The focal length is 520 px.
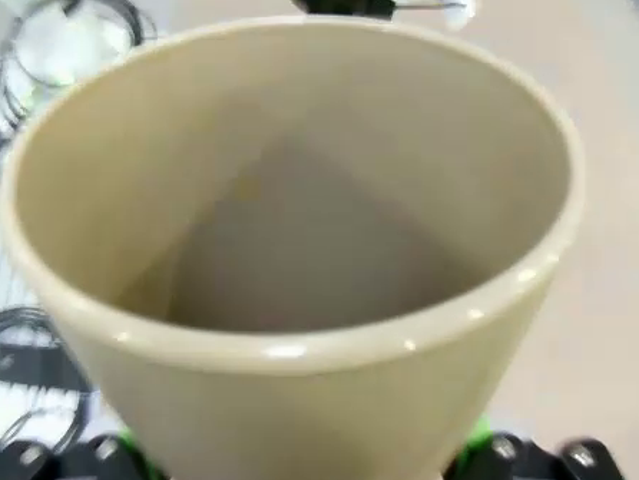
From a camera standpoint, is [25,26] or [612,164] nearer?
[612,164]

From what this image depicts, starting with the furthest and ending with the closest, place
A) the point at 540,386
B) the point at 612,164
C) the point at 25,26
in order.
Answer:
1. the point at 25,26
2. the point at 612,164
3. the point at 540,386

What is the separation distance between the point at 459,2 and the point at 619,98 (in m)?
0.347

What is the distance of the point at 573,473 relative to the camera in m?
0.086

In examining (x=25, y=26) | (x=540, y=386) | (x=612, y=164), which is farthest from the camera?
(x=25, y=26)

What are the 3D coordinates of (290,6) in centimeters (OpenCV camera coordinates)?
(-3.9, -31.9, 66.3)

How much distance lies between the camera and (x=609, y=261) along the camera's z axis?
0.483 meters

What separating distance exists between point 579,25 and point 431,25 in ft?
0.741

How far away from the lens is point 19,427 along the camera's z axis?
56.7cm

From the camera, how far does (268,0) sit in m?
0.672

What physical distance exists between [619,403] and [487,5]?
0.540 meters

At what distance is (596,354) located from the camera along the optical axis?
44.4 centimetres

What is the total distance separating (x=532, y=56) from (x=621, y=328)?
362 millimetres

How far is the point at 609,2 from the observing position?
1.902 metres

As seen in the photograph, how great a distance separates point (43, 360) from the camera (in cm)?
59.5

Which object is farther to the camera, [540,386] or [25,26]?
[25,26]

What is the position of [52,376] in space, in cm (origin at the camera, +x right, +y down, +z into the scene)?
(-33.8, 17.6, 58.8)

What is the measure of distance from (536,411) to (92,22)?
0.769 m

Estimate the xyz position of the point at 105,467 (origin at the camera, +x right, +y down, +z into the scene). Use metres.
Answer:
(-0.041, 0.044, 0.088)

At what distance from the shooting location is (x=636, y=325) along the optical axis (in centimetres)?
45.2

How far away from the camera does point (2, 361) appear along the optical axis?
1.953ft

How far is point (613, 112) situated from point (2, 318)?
83.7 centimetres
